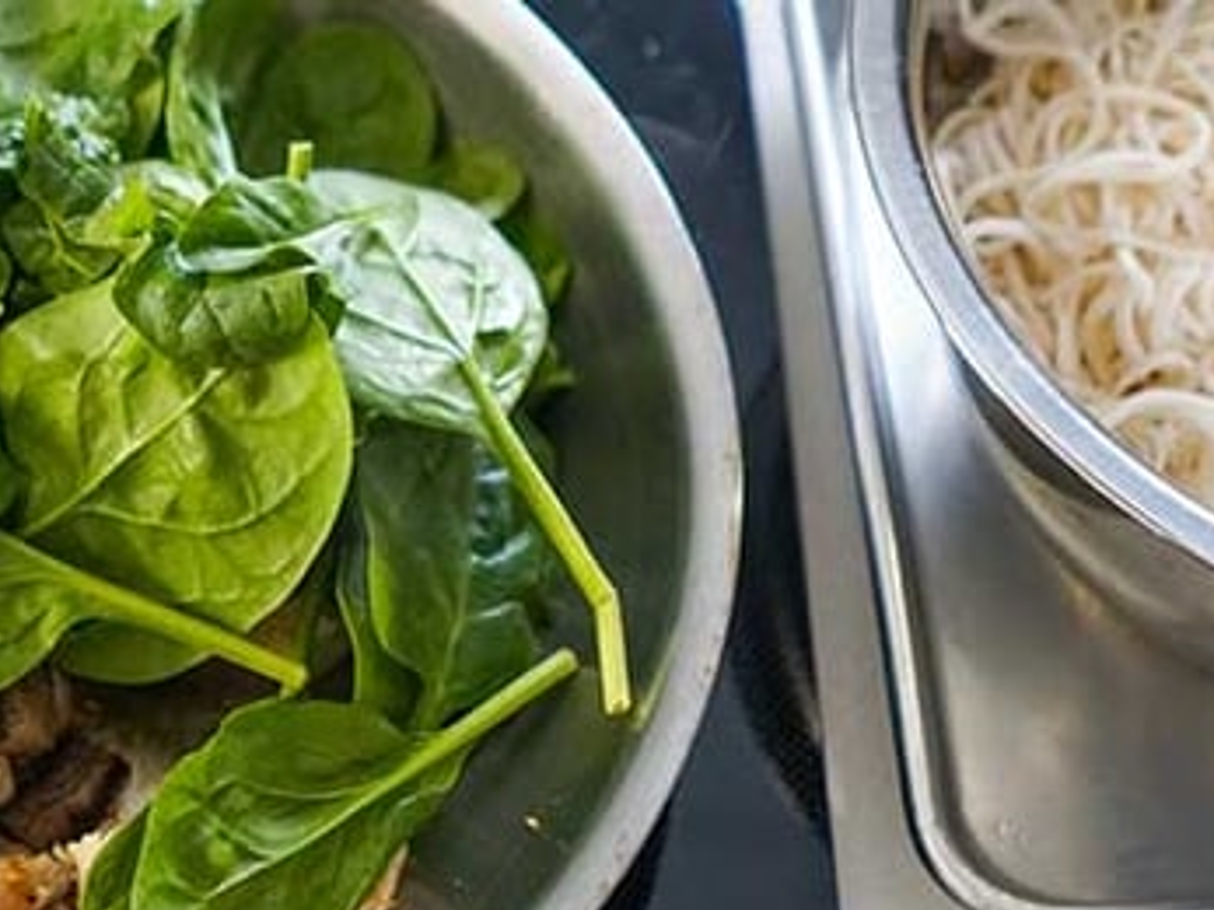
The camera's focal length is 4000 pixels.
Judging from the image, the spinach stem @ 176,624 is about 54 mm long.
From where the picture was taken, the spinach leaf @ 460,355 is about 655 mm away.
Seen from the camera, the spinach stem @ 176,624 lies at a depth of 657 mm.
The longest measurement of the spinach leaf @ 460,355 is around 99 mm.
